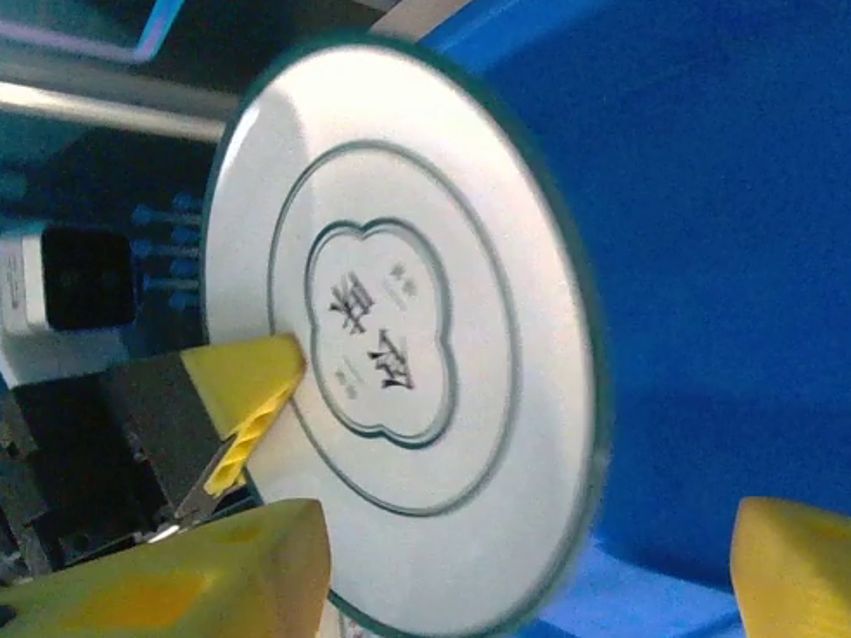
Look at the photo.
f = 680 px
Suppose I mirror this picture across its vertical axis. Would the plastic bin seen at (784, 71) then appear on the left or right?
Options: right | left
left

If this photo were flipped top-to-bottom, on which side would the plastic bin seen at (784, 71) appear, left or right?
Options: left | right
right

